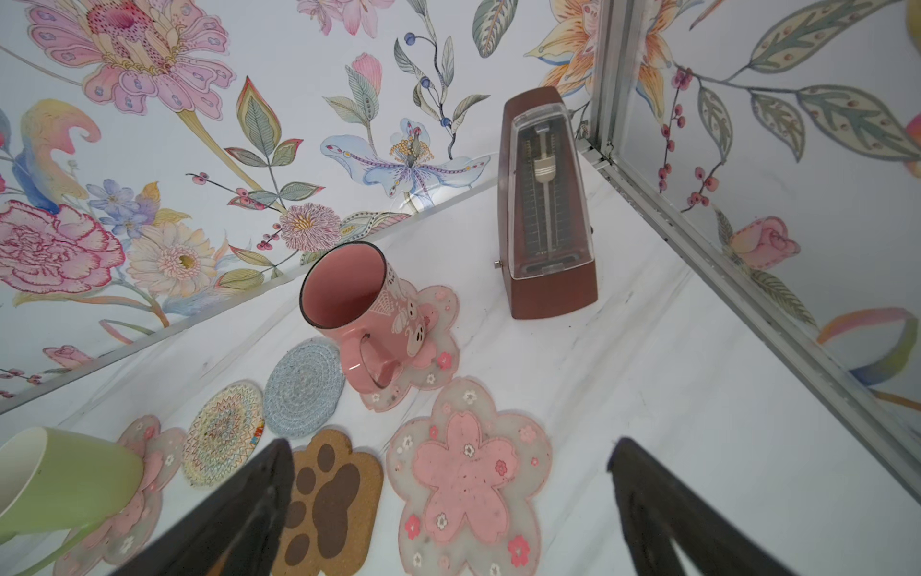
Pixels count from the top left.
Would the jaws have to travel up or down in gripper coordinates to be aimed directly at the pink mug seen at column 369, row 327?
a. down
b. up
a

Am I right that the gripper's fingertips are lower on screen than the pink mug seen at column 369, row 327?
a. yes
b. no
a

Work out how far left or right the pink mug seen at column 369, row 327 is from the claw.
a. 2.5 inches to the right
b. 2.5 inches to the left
b

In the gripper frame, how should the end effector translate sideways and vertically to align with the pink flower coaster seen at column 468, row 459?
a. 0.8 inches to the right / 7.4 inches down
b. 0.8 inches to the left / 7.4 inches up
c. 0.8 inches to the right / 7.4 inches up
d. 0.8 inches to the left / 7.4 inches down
a

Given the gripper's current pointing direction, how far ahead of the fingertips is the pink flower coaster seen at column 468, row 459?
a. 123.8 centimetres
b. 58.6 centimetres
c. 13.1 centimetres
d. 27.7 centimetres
c

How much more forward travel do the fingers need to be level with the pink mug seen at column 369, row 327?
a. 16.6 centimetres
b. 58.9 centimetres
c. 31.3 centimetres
a

